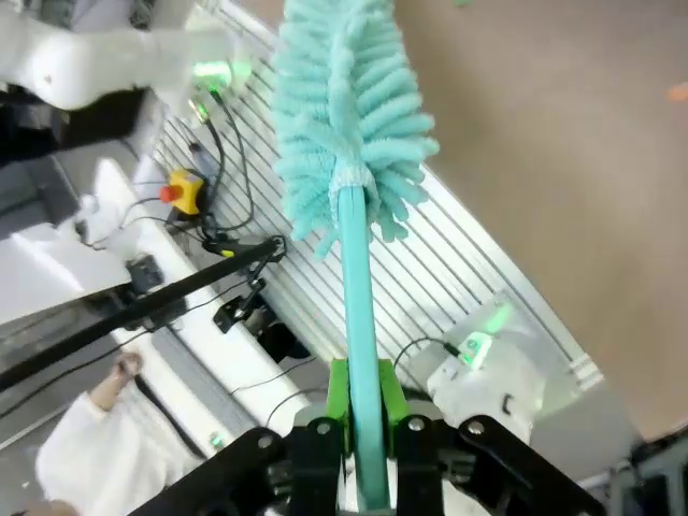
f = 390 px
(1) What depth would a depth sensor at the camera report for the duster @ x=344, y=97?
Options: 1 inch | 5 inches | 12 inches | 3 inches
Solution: 5 inches
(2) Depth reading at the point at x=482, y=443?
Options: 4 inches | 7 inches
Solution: 4 inches
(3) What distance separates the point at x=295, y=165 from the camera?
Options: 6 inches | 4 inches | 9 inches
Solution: 6 inches
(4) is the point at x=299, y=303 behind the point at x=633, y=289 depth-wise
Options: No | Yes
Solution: Yes
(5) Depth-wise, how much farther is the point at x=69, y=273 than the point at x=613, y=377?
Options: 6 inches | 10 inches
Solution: 10 inches
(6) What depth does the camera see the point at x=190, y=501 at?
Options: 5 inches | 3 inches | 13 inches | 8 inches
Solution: 3 inches
